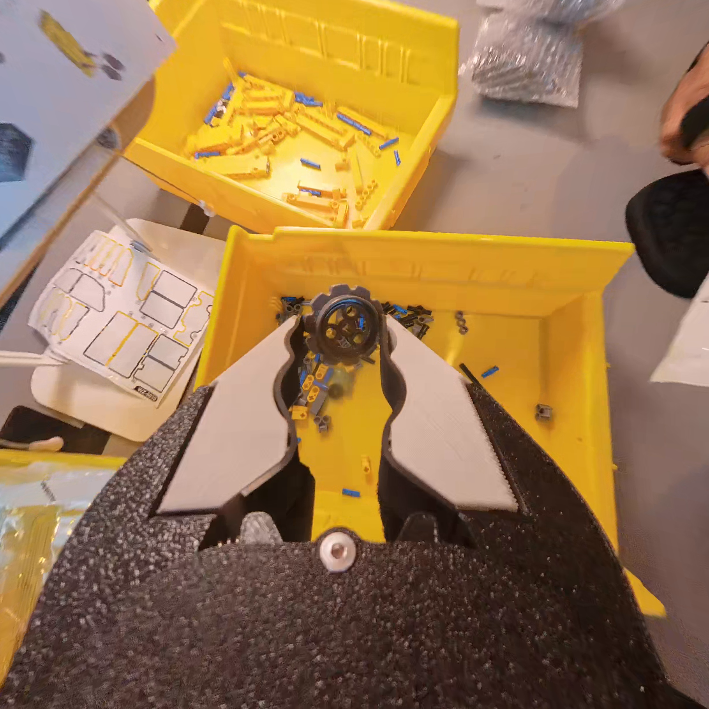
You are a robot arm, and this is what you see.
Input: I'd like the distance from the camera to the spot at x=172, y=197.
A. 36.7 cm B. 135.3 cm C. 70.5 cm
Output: A.
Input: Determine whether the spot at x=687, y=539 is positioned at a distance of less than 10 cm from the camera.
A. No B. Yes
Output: A.
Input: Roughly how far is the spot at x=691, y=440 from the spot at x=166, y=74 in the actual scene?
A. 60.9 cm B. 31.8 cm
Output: A.
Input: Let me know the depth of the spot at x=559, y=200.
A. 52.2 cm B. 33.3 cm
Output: B.
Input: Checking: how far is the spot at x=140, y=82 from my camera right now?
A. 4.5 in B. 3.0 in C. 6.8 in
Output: C.
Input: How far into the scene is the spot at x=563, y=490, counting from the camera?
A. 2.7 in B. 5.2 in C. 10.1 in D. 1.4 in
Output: A.
